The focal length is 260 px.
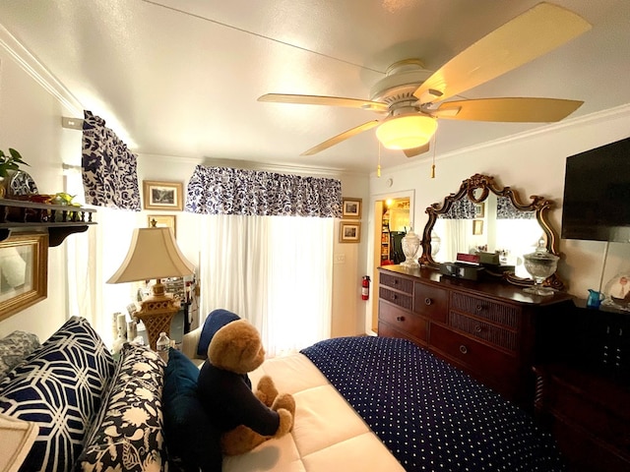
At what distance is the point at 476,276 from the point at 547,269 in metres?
0.46

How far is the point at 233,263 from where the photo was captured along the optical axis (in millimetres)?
2965

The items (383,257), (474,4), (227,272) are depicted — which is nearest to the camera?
(474,4)

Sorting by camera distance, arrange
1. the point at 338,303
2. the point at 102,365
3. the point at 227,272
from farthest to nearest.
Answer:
the point at 338,303 > the point at 227,272 > the point at 102,365

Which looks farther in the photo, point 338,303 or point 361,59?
point 338,303

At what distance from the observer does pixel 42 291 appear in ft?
3.92

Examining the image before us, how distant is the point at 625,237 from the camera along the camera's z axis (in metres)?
1.36

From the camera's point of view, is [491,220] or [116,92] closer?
[116,92]

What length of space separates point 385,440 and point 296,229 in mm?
2467

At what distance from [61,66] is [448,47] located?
1.75 metres

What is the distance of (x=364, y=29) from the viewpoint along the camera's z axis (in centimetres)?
95

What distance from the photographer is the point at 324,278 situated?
3.43m

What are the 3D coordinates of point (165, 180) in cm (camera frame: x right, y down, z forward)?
(-159, -59, 275)

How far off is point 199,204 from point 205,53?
1.85 meters

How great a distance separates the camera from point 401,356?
64.4 inches

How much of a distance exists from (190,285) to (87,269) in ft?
3.63

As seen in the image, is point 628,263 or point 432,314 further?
point 432,314

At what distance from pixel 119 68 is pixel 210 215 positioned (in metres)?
1.74

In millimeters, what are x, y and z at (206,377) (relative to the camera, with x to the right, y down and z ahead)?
(-427, 555, 1016)

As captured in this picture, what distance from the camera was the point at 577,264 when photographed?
5.82 feet

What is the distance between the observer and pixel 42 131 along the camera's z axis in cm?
131

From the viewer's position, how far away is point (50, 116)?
1378 mm

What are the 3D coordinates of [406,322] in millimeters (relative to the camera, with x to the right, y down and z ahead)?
(873, 825, 2477)
